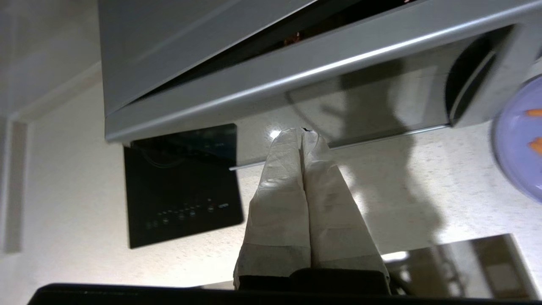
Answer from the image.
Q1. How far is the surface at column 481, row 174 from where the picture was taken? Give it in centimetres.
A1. Somewhere near 37.4 centimetres.

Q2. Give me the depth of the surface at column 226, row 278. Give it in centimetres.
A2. About 51.7 centimetres from the camera.

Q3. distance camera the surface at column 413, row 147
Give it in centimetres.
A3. That's 41.5 centimetres.

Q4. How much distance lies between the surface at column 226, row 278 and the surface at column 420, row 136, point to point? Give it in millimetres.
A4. Just about 421 millimetres.

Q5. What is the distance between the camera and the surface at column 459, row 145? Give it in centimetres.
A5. The depth is 39.0 centimetres.

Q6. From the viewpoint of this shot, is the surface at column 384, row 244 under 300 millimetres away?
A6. nope

